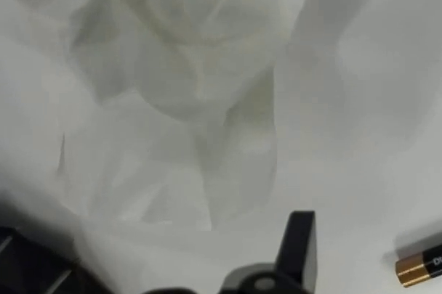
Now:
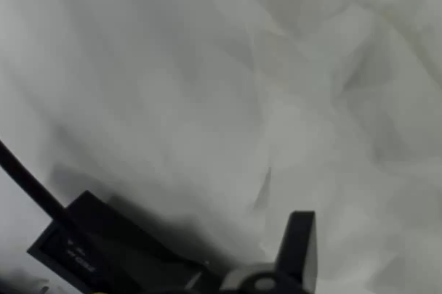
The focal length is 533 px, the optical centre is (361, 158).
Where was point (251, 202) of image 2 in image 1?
[52, 168]
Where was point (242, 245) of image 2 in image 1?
[50, 208]
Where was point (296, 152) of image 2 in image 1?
[76, 116]
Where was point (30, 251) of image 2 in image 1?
out of view
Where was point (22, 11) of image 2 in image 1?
out of view
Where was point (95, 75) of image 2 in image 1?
out of view
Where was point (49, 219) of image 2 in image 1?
out of view
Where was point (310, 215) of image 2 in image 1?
on the gripper
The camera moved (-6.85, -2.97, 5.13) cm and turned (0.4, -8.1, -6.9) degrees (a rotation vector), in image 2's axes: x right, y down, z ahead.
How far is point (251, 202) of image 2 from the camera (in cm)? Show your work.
Same point in image 1: (52, 168)
Lens distortion: small
Without the rotation = (52, 168) rotated by (-0.4, 8.1, 6.9) degrees = (146, 141)
Disparity in x = 146 - 251 = -105 px
Pixels from centre = 146 - 361 = -215 px
Depth = (focal length * move right - pixels from centre * move ahead) / disparity = (533 * (-6.85) - (-215) * 5.13) / (-105) = (-3651.05 - (-1102.95)) / (-105) = -2548.1 / (-105) = 24.3 cm
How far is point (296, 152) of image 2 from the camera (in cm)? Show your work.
Same point in image 1: (76, 116)
Lens distortion: small
Without the rotation = (76, 116) rotated by (-0.4, 8.1, 6.9) degrees = (173, 95)
Disparity in x = 173 - 296 = -123 px
Pixels from centre = 173 - 361 = -188 px
Depth = (focal length * move right - pixels from centre * move ahead) / disparity = (533 * (-6.85) - (-188) * 5.13) / (-123) = (-3651.05 - (-964.44)) / (-123) = -2686.61 / (-123) = 21.8 cm
